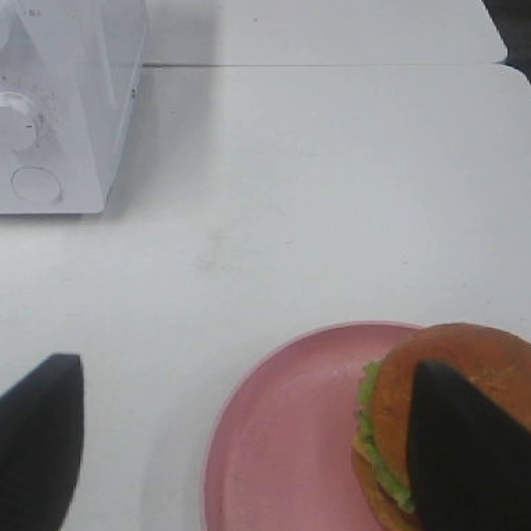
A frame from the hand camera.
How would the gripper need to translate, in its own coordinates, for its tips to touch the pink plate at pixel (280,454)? 20 millimeters right / 197 millimeters down / 229 millimeters forward
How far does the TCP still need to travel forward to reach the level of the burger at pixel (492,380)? 172 millimeters
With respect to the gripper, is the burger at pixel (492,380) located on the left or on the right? right
